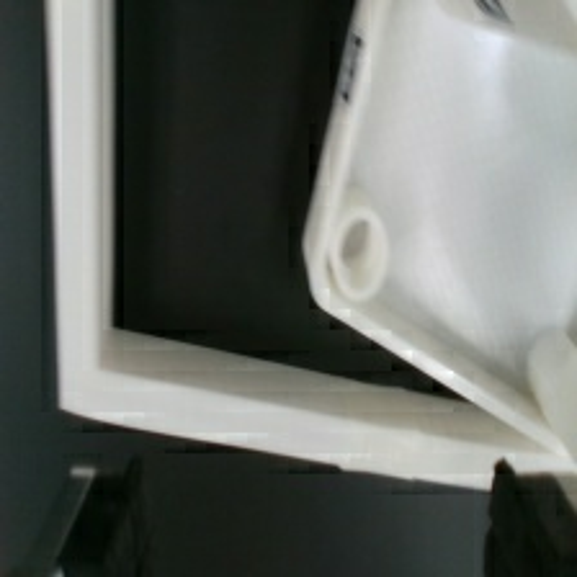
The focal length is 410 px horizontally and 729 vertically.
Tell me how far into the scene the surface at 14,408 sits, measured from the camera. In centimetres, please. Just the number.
26.6
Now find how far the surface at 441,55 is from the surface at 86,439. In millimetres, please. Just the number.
267
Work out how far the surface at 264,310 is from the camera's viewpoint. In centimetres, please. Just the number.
26.9
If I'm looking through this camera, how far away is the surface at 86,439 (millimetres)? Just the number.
276
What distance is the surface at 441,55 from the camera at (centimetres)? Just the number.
24.2
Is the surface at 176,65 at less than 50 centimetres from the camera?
Yes
